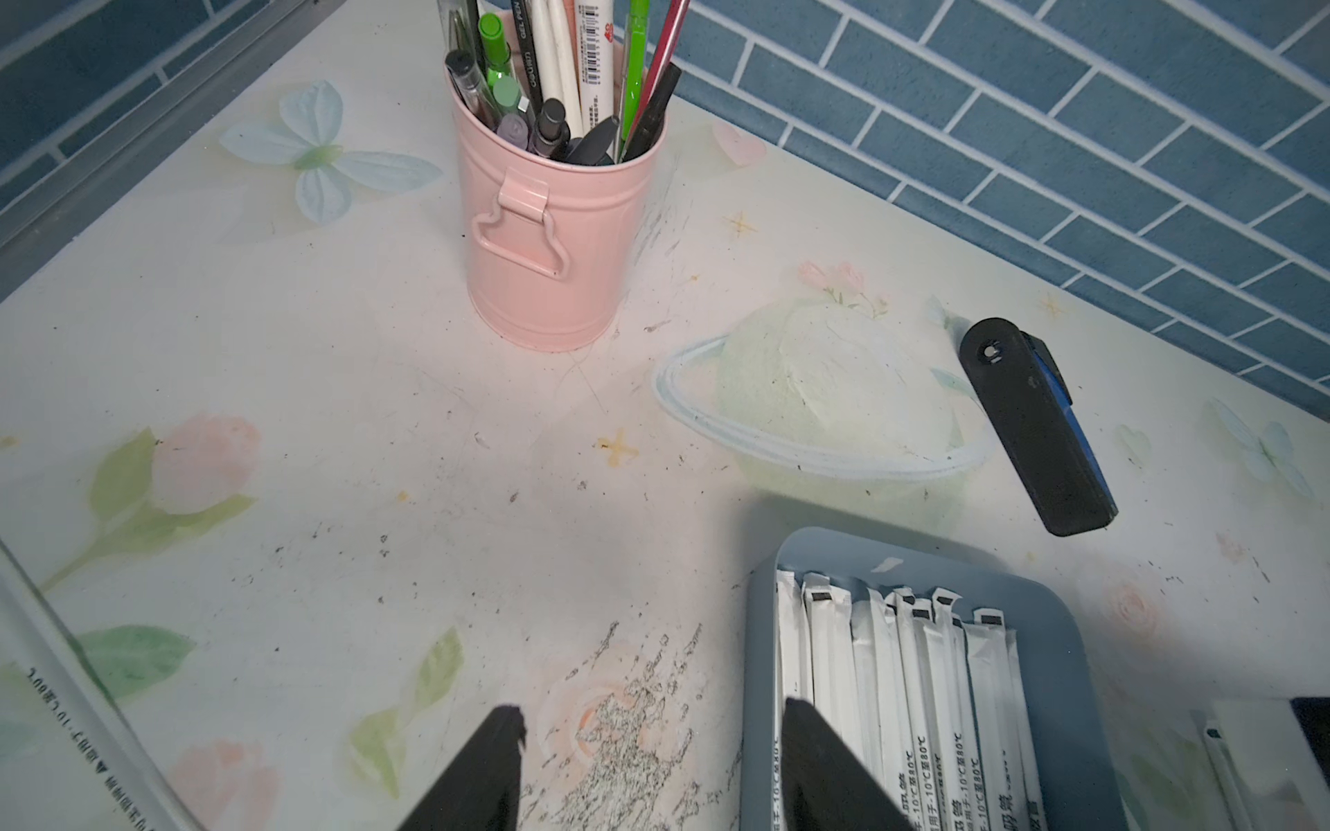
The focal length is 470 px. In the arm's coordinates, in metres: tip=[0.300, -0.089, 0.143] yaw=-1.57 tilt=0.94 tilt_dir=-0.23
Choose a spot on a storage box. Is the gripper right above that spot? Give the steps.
Storage box: at (1083, 803)
Where the gripper would land: (560, 692)
Error right in the picture ≈ 0.259 m
Error up in the picture ≈ -0.048 m
Picture right, in the arm's axes = (cos(yaw), sin(yaw)) = (cos(-1.57), sin(-1.57)) = (0.001, -1.000)
Picture up, in the arm's axes = (-sin(yaw), cos(yaw)) = (1.000, 0.001)
Move = error right × picture right + error up × picture up = 0.259 × (0.001, -1.000) + (-0.048) × (1.000, 0.001) = (-0.048, -0.259) m
Target = tip + move = (0.300, -0.089) + (-0.048, -0.259) = (0.252, -0.348) m
Distance to move = √((-0.048)² + (-0.259)²) = 0.263 m
Lined up (within 0.02 m)? 0.263 ≥ 0.02, so no
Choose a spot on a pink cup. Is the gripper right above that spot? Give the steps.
Pink cup: at (551, 215)
Where the gripper would land: (560, 692)
Error right in the picture ≈ -0.030 m
Error up in the picture ≈ 0.170 m
Picture right, in the arm's axes = (cos(yaw), sin(yaw)) = (cos(-1.57), sin(-1.57)) = (0.001, -1.000)
Picture up, in the arm's axes = (-sin(yaw), cos(yaw)) = (1.000, 0.001)
Move = error right × picture right + error up × picture up = -0.030 × (0.001, -1.000) + 0.170 × (1.000, 0.001) = (0.170, 0.030) m
Target = tip + move = (0.300, -0.089) + (0.170, 0.030) = (0.470, -0.059) m
Distance to move = √(0.170² + 0.030²) = 0.173 m
Lined up (within 0.02 m)? 0.173 ≥ 0.02, so no
